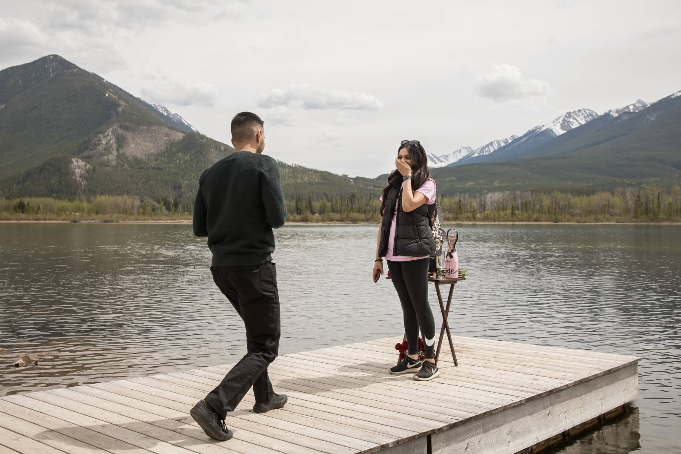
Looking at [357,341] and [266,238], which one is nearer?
[266,238]

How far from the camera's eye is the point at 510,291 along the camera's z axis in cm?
2753

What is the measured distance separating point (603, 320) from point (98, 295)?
1856 centimetres

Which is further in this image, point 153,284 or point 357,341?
point 153,284

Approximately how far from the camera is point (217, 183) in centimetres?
523

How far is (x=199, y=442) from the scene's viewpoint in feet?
16.7

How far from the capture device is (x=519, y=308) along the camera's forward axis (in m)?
22.4

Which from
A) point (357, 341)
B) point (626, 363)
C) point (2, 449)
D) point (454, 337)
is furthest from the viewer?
point (357, 341)

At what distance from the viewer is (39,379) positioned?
1204cm

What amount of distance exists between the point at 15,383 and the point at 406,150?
352 inches

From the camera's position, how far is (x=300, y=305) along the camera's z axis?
23.7m

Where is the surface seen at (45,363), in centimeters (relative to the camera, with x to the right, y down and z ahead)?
(-614, 283, 1345)

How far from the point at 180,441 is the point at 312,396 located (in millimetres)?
1750

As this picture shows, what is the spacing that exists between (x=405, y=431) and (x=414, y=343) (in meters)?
2.16

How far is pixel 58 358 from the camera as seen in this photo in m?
13.9

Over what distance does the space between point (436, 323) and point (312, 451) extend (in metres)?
14.8

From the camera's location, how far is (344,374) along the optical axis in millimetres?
7582

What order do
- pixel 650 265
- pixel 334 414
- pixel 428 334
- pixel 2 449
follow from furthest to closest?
1. pixel 650 265
2. pixel 428 334
3. pixel 334 414
4. pixel 2 449

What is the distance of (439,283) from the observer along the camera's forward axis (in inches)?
285

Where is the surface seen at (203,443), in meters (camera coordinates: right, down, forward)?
(-1.07, 1.69, 5.05)

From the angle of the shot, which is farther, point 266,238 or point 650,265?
point 650,265

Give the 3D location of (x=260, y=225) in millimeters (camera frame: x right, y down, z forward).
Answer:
(-645, -12, 5191)

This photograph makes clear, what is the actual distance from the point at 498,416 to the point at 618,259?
43.8m
